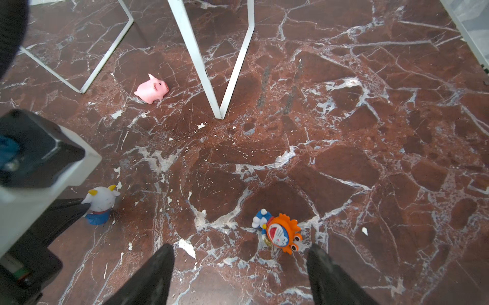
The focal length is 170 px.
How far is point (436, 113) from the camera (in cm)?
22.8
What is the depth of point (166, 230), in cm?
21.7
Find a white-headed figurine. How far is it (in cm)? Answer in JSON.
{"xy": [100, 196], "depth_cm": 20.7}
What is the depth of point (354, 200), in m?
0.20
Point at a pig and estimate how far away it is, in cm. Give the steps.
Pixel: (151, 90)
Endpoints: (143, 100), (160, 80)
Size in pixels = √((160 - 143)² + (100 - 80)²) = 26 px
Real size ≈ 4.3 cm
Distance = focal length × real size / size in pixels = 170 × 4.3 / 26 = 28.1 cm
